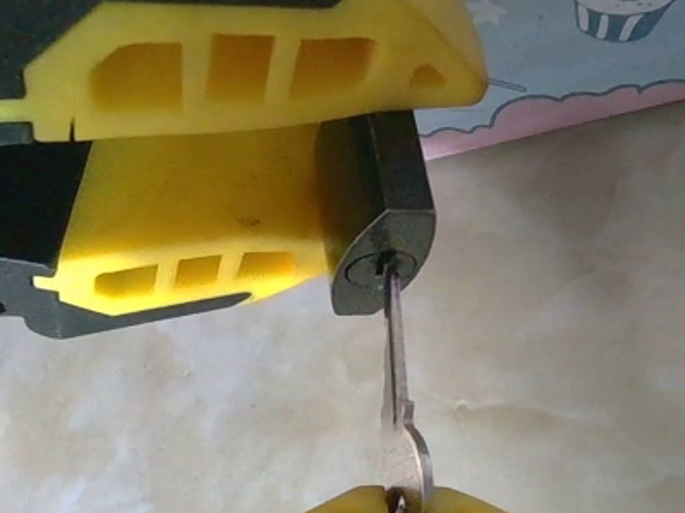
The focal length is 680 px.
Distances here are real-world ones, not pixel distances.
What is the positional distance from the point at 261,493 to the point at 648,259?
0.313ft

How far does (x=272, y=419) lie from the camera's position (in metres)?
0.160

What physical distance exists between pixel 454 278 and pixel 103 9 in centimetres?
9.7

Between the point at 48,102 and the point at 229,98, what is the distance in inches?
0.74

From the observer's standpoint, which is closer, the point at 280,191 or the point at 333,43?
the point at 333,43

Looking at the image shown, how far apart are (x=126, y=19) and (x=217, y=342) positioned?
127mm

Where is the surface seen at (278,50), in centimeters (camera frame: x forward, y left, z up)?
(7.6, 0.7, 2.3)

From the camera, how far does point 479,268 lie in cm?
14.3

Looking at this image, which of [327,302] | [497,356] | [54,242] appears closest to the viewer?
[54,242]

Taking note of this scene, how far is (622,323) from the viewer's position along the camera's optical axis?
118mm

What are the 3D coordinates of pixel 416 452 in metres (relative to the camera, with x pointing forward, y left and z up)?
(0.084, -0.009, -0.025)

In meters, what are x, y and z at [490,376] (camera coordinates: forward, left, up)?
(0.130, -0.029, -0.023)

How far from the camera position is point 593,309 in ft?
0.403

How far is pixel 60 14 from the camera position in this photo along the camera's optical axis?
65mm

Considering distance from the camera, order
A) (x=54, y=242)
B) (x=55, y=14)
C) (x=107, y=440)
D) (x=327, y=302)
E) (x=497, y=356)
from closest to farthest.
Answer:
(x=55, y=14) < (x=54, y=242) < (x=497, y=356) < (x=327, y=302) < (x=107, y=440)

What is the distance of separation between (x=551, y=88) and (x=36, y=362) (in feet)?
0.639

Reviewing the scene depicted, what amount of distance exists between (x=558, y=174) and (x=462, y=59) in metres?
0.064

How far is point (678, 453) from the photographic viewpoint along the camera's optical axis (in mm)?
103

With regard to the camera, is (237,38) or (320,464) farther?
(320,464)

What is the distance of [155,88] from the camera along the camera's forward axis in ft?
0.252

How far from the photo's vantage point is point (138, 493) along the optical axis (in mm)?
176

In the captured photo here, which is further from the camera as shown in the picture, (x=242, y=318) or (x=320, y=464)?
(x=242, y=318)

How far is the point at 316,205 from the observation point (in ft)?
0.361
